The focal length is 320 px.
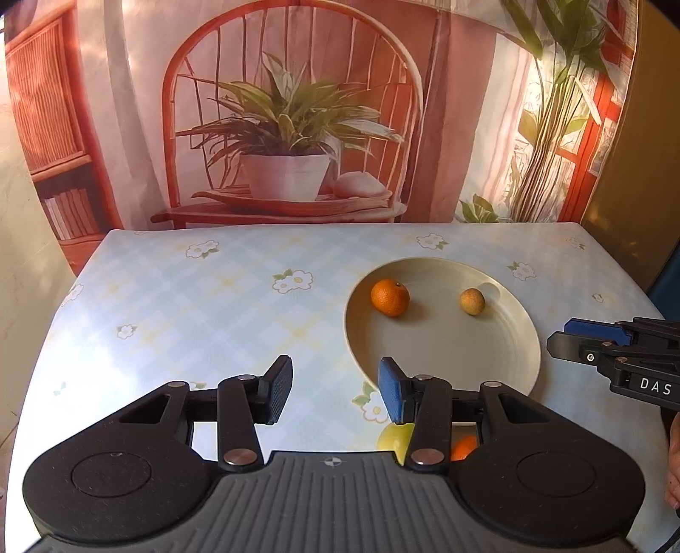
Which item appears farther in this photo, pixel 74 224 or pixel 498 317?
pixel 74 224

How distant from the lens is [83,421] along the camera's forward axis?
0.204 metres

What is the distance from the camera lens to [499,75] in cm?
38.6

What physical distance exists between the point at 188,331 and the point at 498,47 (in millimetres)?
594

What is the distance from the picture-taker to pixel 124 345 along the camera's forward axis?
27.1 cm

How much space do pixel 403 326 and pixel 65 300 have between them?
42.6 centimetres

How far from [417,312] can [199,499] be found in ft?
0.958

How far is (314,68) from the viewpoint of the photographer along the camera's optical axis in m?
0.371

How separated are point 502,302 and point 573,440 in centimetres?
28.9

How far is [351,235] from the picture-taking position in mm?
424

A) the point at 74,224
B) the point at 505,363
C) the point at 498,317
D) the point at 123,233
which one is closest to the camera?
the point at 505,363

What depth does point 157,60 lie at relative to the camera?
12.49 inches

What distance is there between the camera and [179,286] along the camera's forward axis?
13.25 inches

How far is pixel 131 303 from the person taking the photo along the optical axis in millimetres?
312

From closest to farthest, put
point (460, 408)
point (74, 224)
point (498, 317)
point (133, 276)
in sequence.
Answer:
point (460, 408), point (498, 317), point (133, 276), point (74, 224)

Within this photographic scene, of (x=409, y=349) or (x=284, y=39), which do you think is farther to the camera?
(x=284, y=39)

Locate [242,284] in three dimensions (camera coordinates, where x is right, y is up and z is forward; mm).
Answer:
(-101, 2, 343)

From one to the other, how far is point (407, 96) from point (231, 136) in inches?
10.81

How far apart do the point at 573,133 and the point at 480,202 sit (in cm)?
27.4

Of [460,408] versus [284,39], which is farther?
[284,39]

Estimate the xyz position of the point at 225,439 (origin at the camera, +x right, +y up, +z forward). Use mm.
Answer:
(-25, -35, 65)

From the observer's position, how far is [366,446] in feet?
0.729

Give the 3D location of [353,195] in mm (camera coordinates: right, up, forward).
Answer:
(34, 155, 524)
